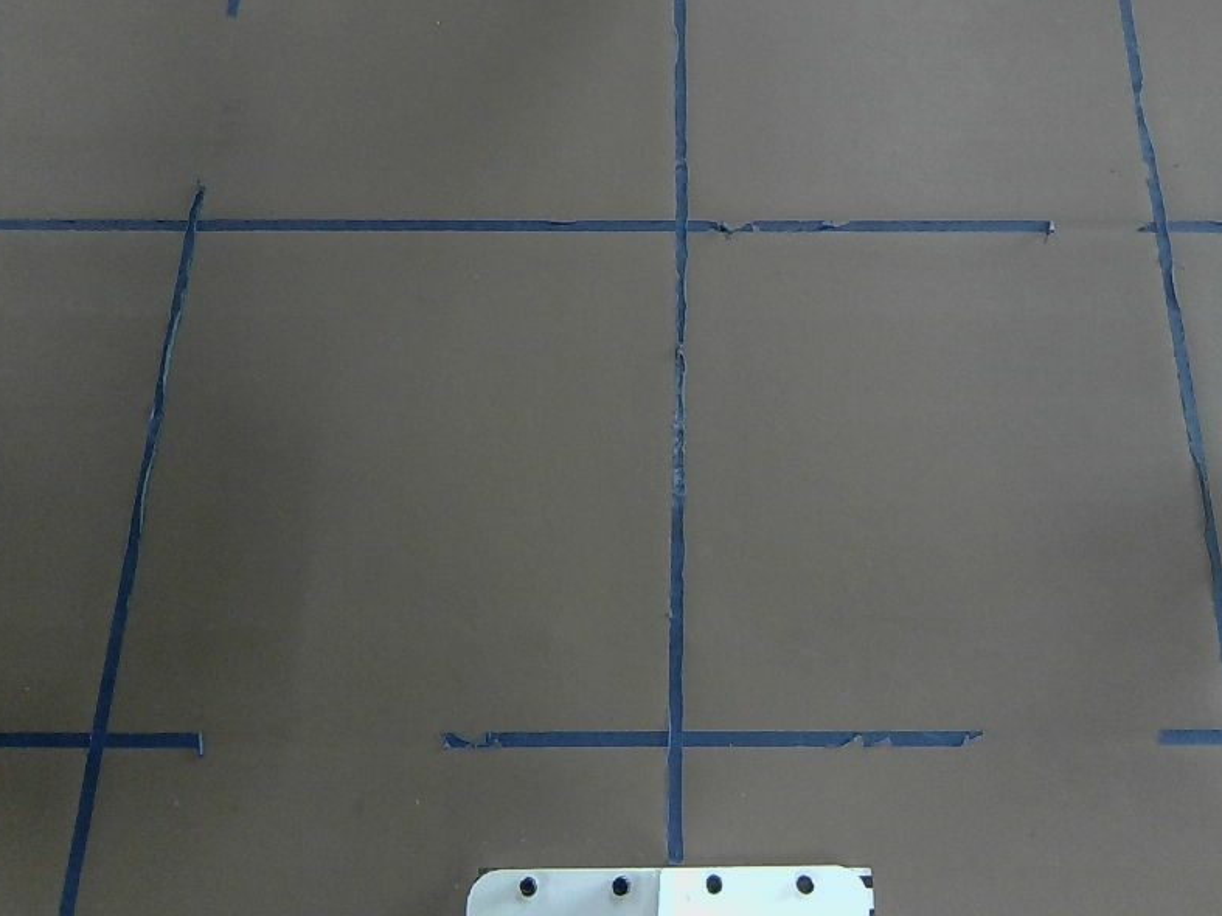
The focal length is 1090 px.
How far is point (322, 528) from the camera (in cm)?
80.3
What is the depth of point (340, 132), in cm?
92.7
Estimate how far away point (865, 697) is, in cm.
76.7
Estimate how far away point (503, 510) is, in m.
0.814
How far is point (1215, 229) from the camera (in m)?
0.898
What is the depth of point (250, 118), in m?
0.930
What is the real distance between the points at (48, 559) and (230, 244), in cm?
27.4
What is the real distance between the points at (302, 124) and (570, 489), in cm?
40.2
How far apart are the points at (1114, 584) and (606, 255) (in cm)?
46.4
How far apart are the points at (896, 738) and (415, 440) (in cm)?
41.5
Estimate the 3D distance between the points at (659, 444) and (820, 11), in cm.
42.9
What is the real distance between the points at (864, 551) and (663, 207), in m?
0.324
